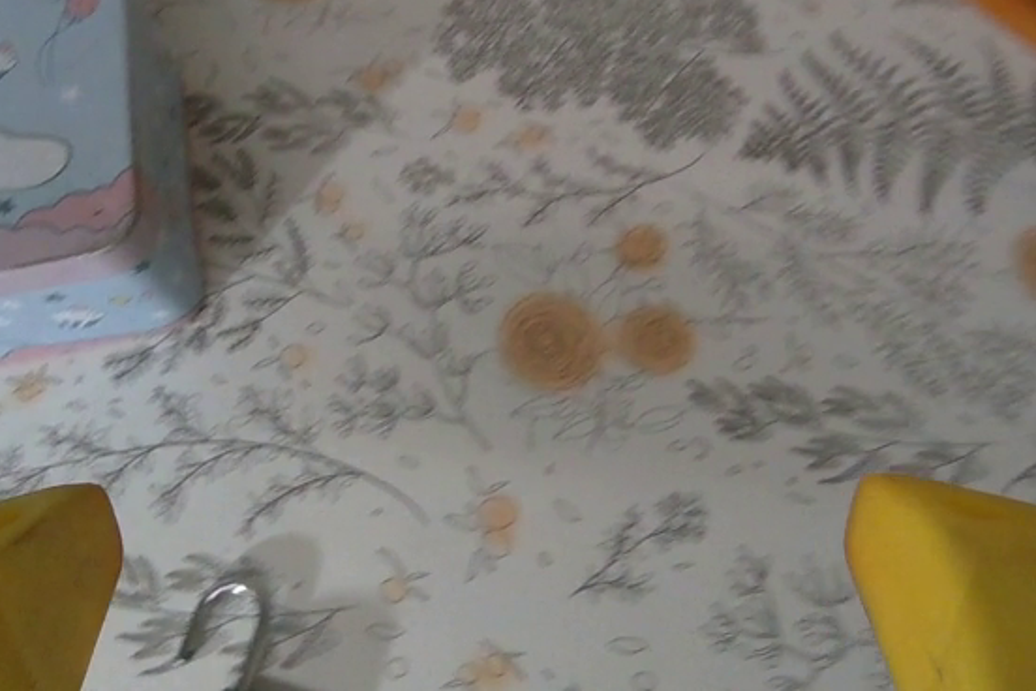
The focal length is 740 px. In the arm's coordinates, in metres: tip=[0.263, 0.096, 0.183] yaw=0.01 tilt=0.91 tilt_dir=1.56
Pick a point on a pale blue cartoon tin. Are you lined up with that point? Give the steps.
Pale blue cartoon tin: at (29, 198)
Spot straight below the gripper: (471, 576)
Gap right in the image ≈ -0.132 m
Gap up in the image ≈ 0.101 m
Image right, in the arm's axes = (cos(yaw), sin(yaw)) = (cos(0.01), sin(0.01)) = (1.000, 0.010)
Image up, in the arm's axes = (-sin(yaw), cos(yaw)) = (-0.010, 1.000)
Move = gap right · image right + gap up · image up = -0.132 · (1.000, 0.010) + 0.101 · (-0.010, 1.000) = (-0.133, 0.100) m
Goal = tip + move = (0.263, 0.096) + (-0.133, 0.100) = (0.130, 0.196) m
Length of the move = √((-0.133)² + 0.100²) = 0.166 m
Lined up (within 0.02 m)? 0.166 ≥ 0.02, so no
